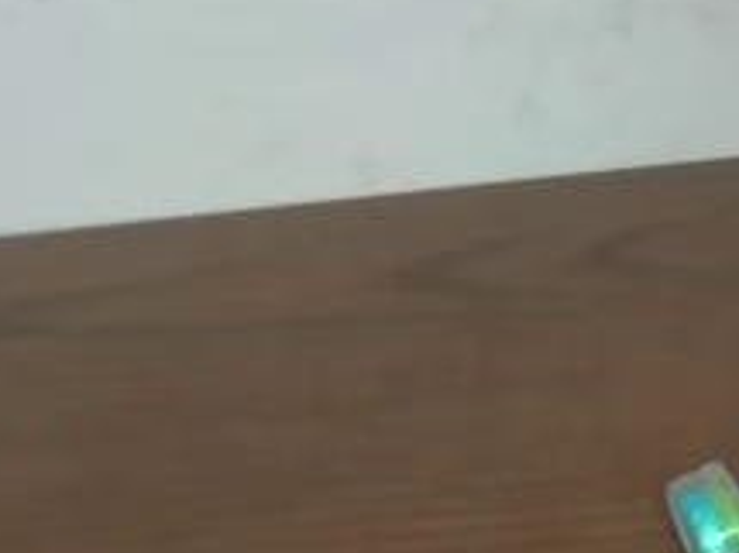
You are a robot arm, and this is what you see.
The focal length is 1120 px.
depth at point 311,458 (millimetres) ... 433
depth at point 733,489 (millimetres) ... 353
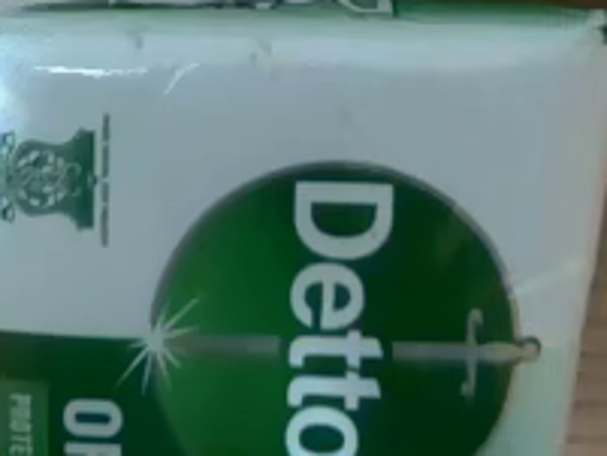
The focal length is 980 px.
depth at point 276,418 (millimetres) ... 69
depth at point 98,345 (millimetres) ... 69
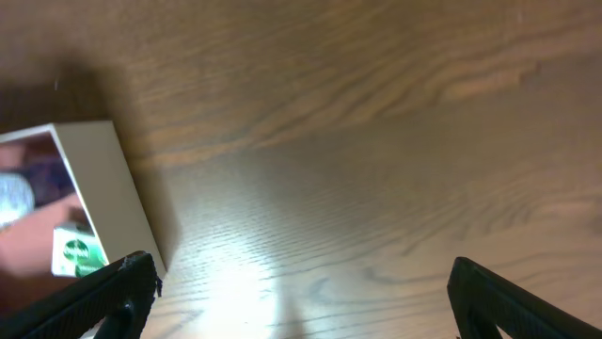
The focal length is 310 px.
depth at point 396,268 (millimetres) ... 390
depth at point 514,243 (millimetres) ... 396
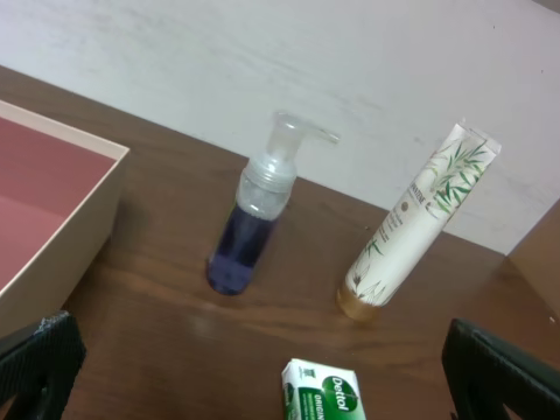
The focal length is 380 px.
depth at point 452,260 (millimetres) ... 621
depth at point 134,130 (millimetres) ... 535
